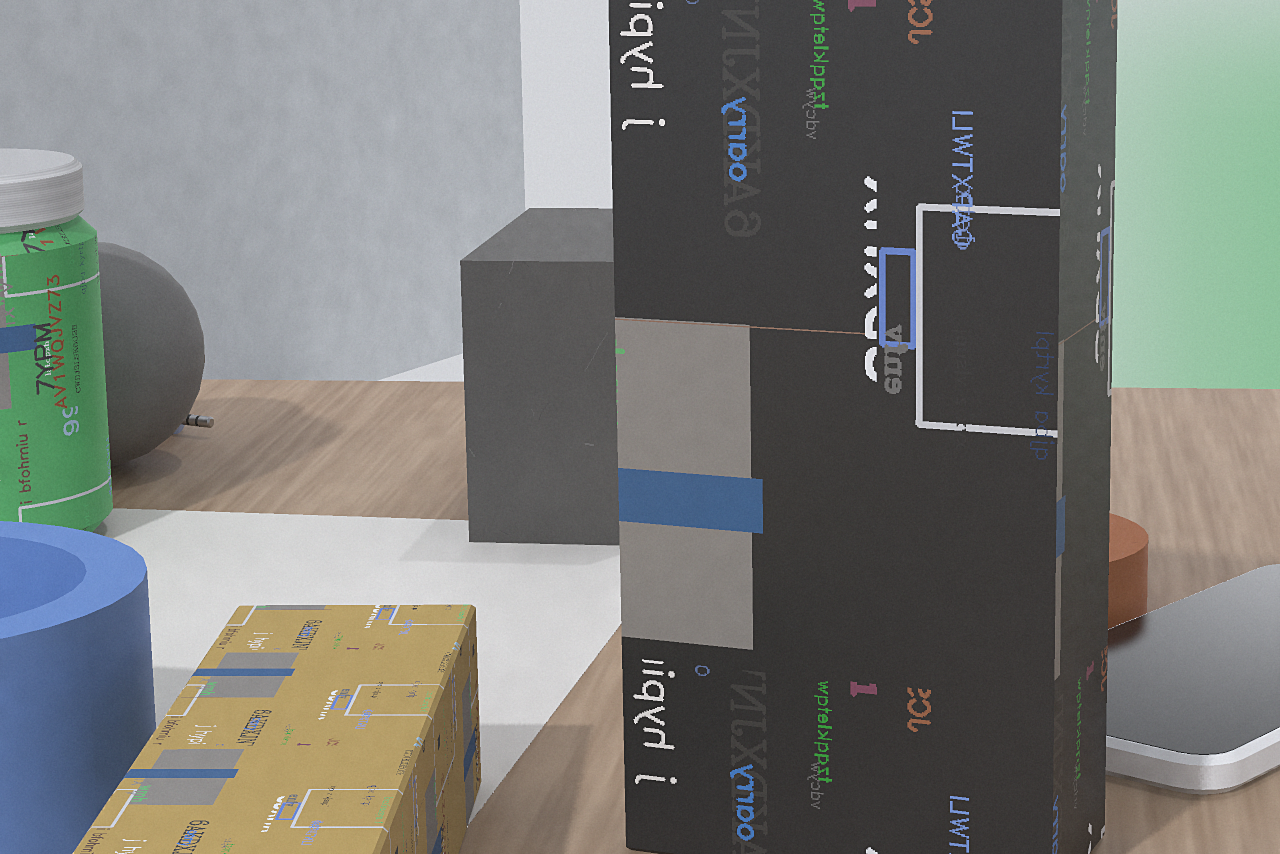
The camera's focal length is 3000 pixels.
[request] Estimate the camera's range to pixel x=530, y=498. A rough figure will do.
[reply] Roughly 79 cm from the viewpoint.
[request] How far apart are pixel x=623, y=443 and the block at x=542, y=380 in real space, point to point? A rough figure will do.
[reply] About 23 cm apart.
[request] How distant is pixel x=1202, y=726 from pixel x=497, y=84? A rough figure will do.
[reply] Around 540 cm, point to point.
